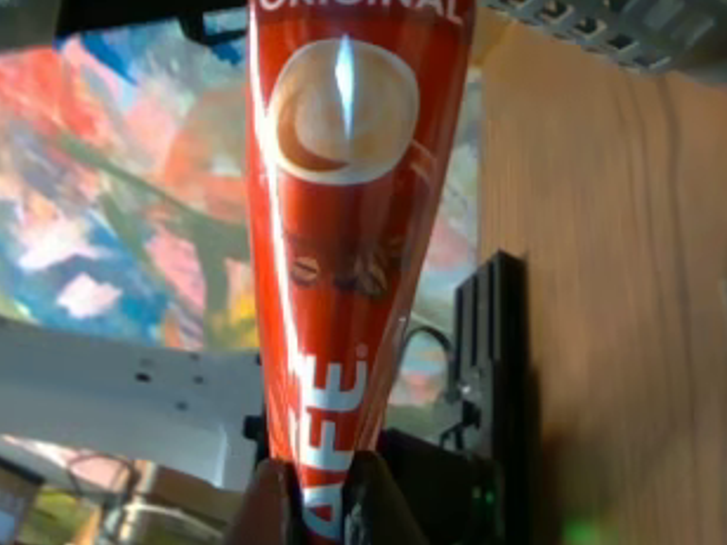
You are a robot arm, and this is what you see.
Operator: The point at (x=201, y=539) — depth?
A. 32.4 in
B. 58.3 in
C. 10.0 in
D. 18.0 in
Robot: B.
Operator: Give the 3D distance separating the point at (x=147, y=79) and the point at (x=716, y=234).
A. 15.1 in
B. 7.6 in
C. 30.2 in
D. 60.2 in
Robot: C.
Operator: Out of the point at (x=716, y=234) and the point at (x=147, y=79), which is closer in?
A. the point at (x=147, y=79)
B. the point at (x=716, y=234)
Robot: B.
